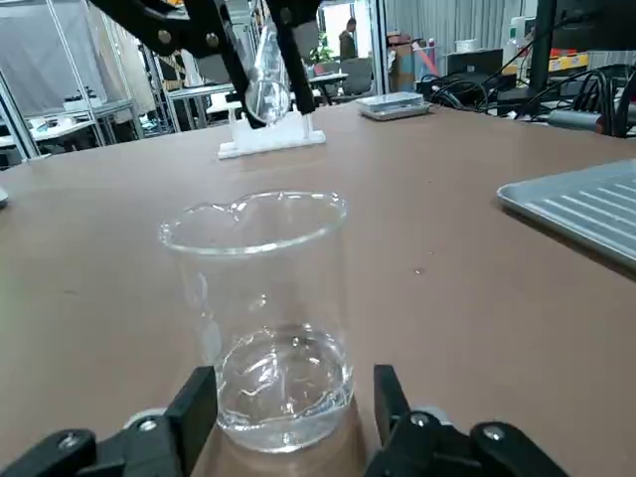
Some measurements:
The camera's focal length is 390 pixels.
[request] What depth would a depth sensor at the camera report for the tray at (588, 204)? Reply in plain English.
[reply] 0.345 meters, roughly.
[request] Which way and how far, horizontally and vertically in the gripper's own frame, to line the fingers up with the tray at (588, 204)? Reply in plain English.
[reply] The gripper should go 0.252 meters right and 0.065 meters up.
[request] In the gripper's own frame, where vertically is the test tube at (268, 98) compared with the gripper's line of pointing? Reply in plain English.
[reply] Around 0.137 meters up, I think.
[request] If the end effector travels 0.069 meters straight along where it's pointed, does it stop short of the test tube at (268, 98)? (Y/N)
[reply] Y.
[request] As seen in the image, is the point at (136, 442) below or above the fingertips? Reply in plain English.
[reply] The point at (136, 442) appears below the fingertips in the image.
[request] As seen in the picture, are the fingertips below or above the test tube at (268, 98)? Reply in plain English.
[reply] In the picture, the fingertips are below the test tube at (268, 98).
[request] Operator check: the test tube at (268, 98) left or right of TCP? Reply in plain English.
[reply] Left, as far as I can tell.
